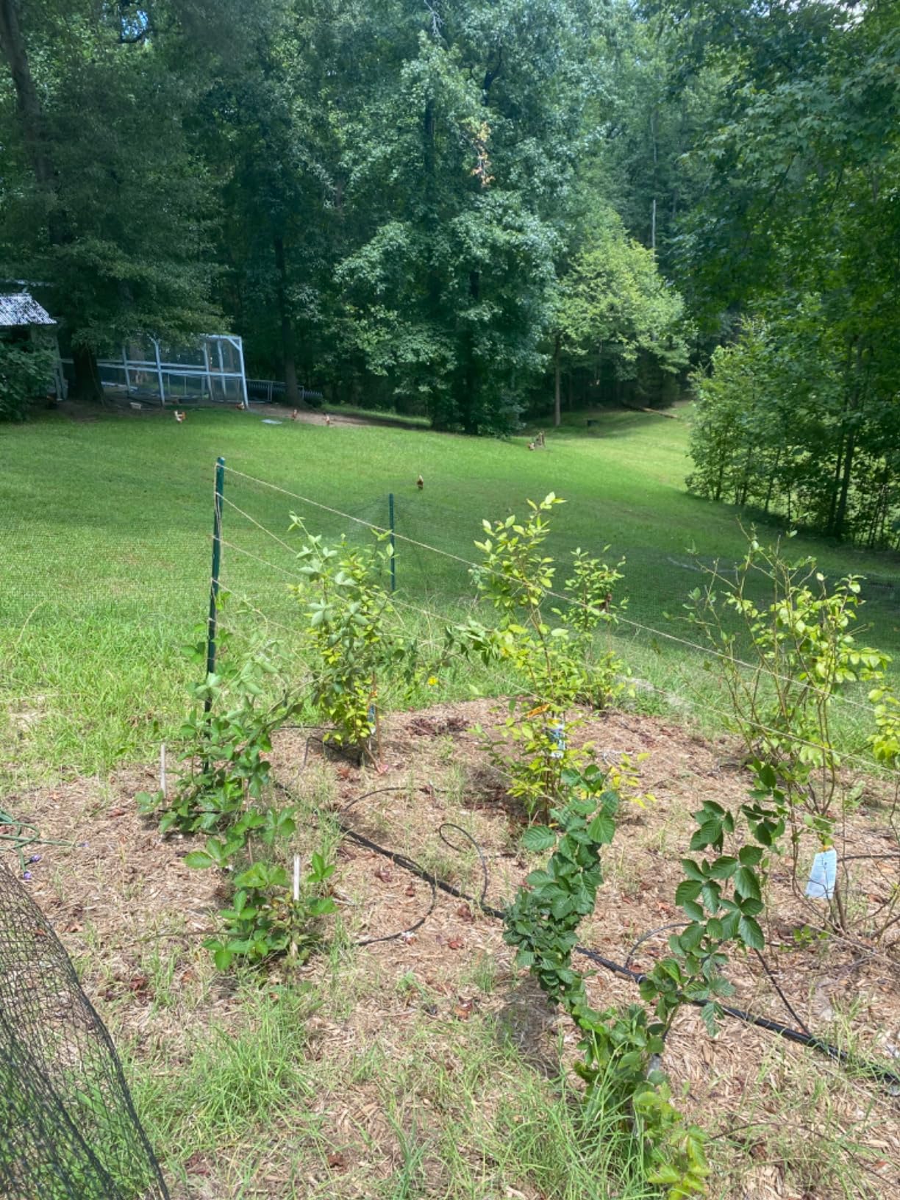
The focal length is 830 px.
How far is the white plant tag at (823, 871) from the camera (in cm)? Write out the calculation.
Opposite edges: (831, 848), (821, 899)
Actual size parallel to the image plane ≈ 15.2 cm
Size in pixels = √((831 − 821)² + (899 − 848)²) = 52 px
Distance from the camera = focal length × actual size ÷ size in pixels = 830 × 15.2 ÷ 52 = 242.6 cm
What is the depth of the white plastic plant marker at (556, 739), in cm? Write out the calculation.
Opposite edges: (554, 721), (561, 758)
Actual size parallel to the image plane ≈ 13.0 cm
Size in pixels = √((561 − 554)² + (758 − 721)²) = 38 px
Distance from the camera = focal length × actual size ÷ size in pixels = 830 × 13.0 ÷ 38 = 283.9 cm
